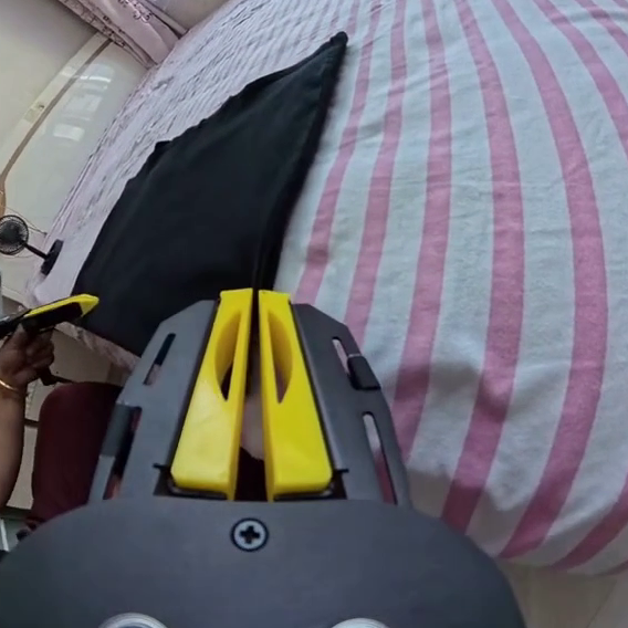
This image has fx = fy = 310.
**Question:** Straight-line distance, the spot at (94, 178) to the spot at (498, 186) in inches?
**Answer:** 89.0

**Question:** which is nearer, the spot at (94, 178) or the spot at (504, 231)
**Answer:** spot at (504, 231)

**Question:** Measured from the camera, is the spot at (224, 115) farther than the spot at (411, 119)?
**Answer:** yes

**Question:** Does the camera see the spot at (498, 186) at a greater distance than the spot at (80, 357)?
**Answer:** no

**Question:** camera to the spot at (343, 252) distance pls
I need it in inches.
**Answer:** 10.6

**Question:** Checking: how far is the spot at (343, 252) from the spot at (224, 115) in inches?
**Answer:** 19.7

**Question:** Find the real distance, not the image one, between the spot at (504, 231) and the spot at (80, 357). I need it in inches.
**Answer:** 103.3

